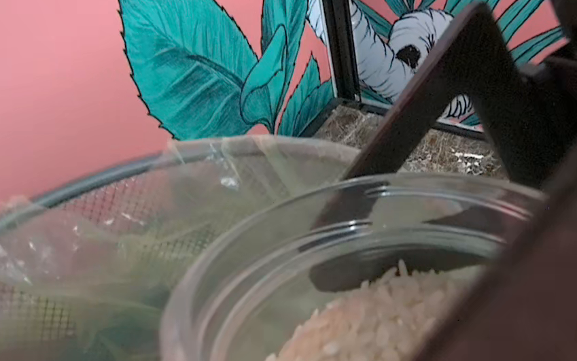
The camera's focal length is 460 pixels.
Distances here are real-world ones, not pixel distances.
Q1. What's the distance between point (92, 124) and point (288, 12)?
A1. approximately 293 mm

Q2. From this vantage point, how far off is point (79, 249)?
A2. approximately 238 mm

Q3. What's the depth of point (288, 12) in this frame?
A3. approximately 648 mm

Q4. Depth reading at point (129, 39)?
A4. approximately 491 mm

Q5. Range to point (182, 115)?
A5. approximately 558 mm

